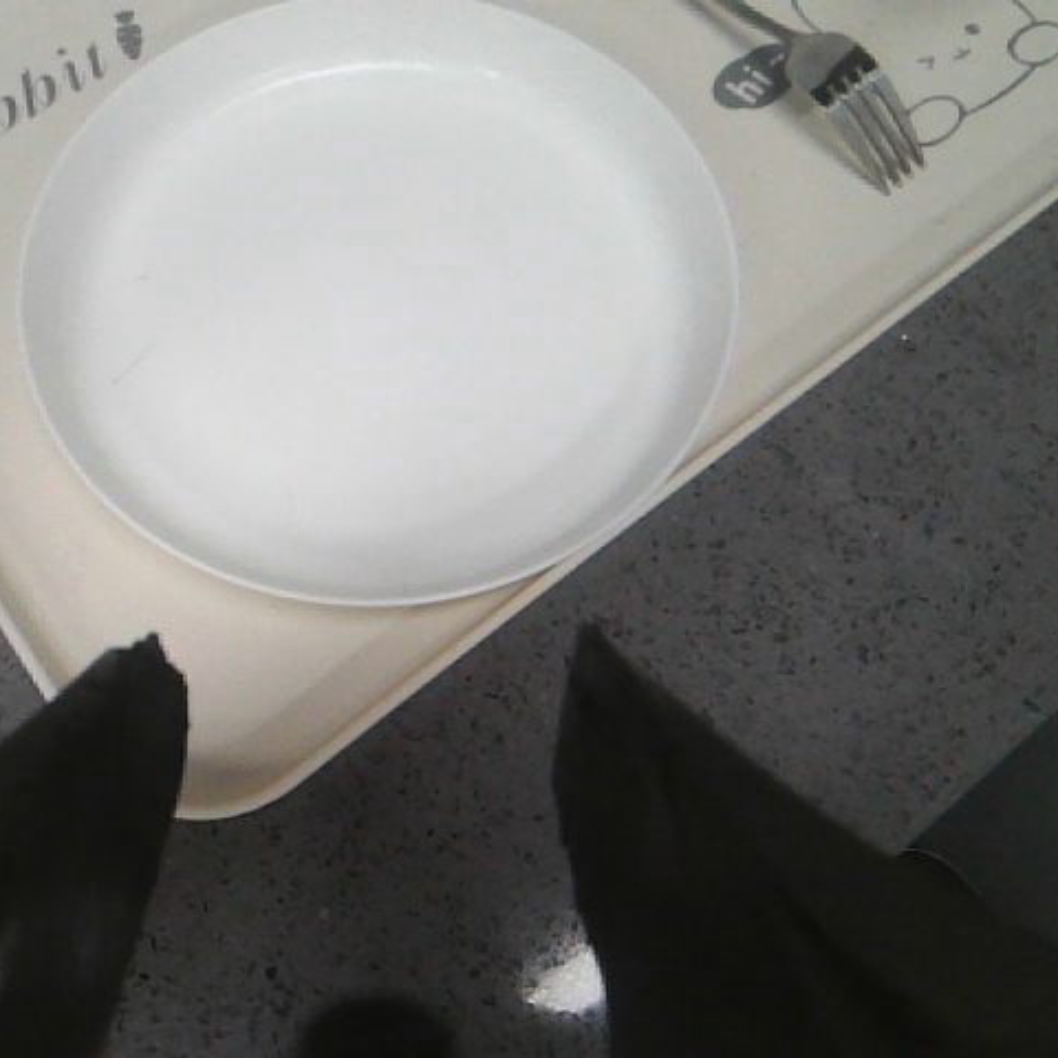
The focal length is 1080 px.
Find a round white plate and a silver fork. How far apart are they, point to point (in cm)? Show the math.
Round white plate: at (380, 276), depth ~ 29.8 cm
Silver fork: at (825, 65), depth ~ 31.7 cm
Gap across the image ~ 14.5 cm
Depth gap = 31.7 - 29.8 = 1.9 cm
Distance = sqrt(gap across the image**2 + depth gap**2) = sqrt(14.5**2 + 1.9**2) = 14.6 cm
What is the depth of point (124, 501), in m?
0.262
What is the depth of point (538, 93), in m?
0.315
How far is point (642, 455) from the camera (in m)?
0.269
